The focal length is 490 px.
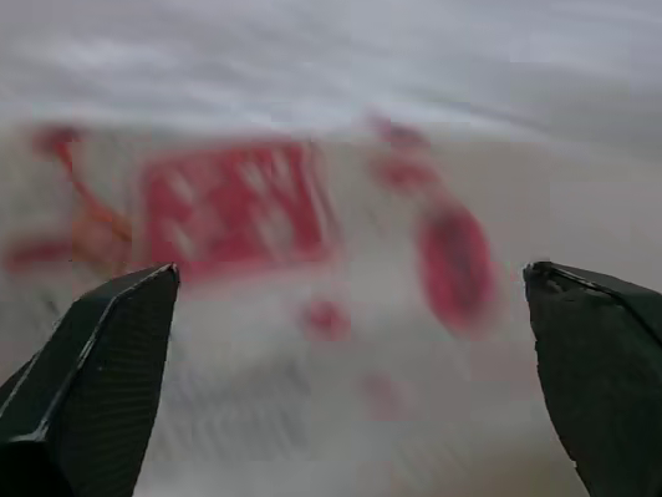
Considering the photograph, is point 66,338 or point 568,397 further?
point 568,397

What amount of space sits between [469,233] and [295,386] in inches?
3.31

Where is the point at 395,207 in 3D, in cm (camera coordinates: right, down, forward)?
(2.5, -1.6, 19.5)

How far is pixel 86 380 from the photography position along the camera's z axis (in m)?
0.062

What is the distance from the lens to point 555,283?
0.092m

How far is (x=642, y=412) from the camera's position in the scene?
2.67 inches

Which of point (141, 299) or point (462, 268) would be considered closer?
point (141, 299)

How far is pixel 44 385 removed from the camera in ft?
0.194

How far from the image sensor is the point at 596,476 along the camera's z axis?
0.255 feet

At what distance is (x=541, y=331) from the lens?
0.098 metres

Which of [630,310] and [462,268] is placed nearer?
[630,310]

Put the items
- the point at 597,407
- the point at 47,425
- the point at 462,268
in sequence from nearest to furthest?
the point at 47,425 < the point at 597,407 < the point at 462,268

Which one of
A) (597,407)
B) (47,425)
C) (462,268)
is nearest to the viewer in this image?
(47,425)

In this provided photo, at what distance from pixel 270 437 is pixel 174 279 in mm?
72

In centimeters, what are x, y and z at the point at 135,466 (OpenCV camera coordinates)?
(-3.1, 3.4, 7.6)

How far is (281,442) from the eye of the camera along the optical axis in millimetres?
150

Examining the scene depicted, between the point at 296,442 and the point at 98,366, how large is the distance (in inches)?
3.84

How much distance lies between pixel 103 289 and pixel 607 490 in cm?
8.3

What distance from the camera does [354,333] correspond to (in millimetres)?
172

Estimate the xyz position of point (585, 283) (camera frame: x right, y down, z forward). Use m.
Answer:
(0.042, 0.006, 0.084)

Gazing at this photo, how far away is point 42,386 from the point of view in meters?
0.059
